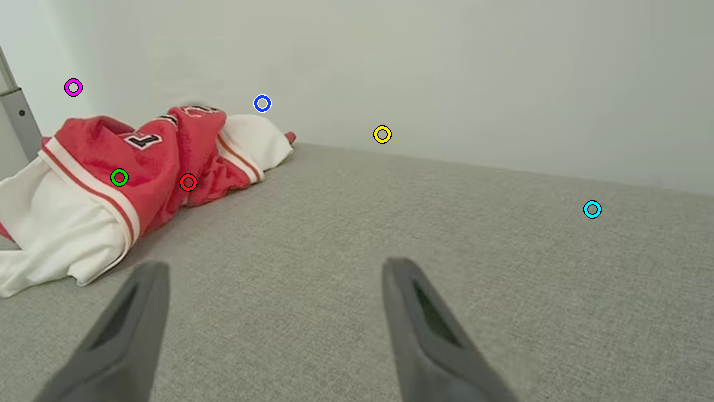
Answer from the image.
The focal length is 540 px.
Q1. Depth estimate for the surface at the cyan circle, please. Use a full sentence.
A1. The depth of the surface at the cyan circle is 32.8 cm.

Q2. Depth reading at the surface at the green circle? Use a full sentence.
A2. From the viewpoint of this photo, the surface at the green circle is 38.4 cm away.

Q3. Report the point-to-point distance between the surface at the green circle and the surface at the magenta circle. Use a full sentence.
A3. In the real scene, the surface at the green circle and the surface at the magenta circle are separated by 81.9 cm, point to point.

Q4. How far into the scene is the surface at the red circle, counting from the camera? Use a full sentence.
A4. From the lens, the surface at the red circle is about 41.7 cm away.

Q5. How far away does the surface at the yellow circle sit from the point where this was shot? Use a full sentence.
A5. The z-distance from the camera to the surface at the yellow circle is 69.0 cm.

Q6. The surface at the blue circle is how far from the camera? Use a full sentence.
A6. The depth of the surface at the blue circle is 79.0 cm.

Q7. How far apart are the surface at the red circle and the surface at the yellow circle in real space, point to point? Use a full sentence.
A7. Taking depth into account, the surface at the red circle and the surface at the yellow circle are 32.5 cm apart.

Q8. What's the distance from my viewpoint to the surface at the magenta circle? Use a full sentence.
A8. Relative to the camera, the surface at the magenta circle sits at a depth of 106.5 cm.

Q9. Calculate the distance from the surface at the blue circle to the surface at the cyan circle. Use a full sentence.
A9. In the real scene, the surface at the blue circle and the surface at the cyan circle are separated by 55.6 cm, point to point.

